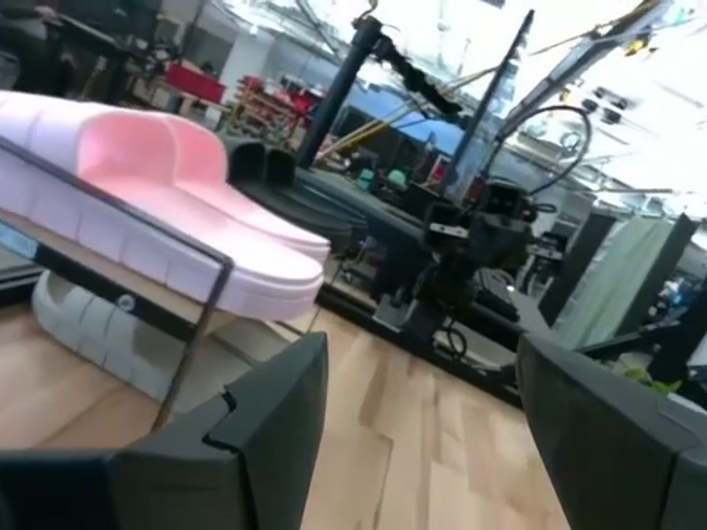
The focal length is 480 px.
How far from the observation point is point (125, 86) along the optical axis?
11.982 ft

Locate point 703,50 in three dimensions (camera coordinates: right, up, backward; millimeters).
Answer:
(2643, 1621, -3431)

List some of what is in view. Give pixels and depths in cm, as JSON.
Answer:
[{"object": "pink slide", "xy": [127, 175], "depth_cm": 30.5}]

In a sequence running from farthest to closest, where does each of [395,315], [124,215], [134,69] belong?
[134,69] > [395,315] > [124,215]

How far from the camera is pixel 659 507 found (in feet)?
0.191

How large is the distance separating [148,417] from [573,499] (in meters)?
0.327

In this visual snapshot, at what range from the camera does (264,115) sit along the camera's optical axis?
3.882 meters

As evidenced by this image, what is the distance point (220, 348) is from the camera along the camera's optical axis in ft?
1.425

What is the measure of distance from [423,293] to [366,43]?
648 millimetres

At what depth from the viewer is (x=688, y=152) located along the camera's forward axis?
3698 mm

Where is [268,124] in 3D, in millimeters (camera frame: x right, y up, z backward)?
(-679, 1136, -3905)

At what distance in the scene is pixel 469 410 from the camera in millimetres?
623

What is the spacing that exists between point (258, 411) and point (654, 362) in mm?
794

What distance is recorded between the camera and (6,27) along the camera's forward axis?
3.281 meters

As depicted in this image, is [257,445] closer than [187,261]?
Yes

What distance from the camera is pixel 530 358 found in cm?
9.6

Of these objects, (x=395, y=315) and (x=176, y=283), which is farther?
(x=395, y=315)

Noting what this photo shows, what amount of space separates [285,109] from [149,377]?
12.450 ft
